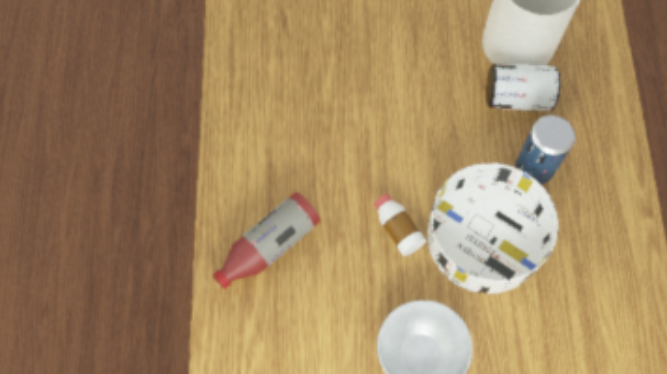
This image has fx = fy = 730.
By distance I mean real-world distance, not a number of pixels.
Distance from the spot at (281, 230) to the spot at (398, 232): 18.2 centimetres
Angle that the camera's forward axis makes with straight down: 24 degrees
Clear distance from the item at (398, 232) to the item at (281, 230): 9.0 centimetres
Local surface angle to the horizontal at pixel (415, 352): 0 degrees
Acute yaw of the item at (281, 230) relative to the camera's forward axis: 49 degrees
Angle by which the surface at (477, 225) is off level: 0 degrees
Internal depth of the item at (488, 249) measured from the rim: 7.3 centimetres
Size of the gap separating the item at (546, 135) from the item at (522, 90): 6.0 centimetres
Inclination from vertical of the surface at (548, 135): 89 degrees
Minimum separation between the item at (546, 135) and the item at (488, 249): 2.5 centimetres
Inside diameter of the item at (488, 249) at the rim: 18.8 centimetres
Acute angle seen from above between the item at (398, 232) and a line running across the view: 59 degrees
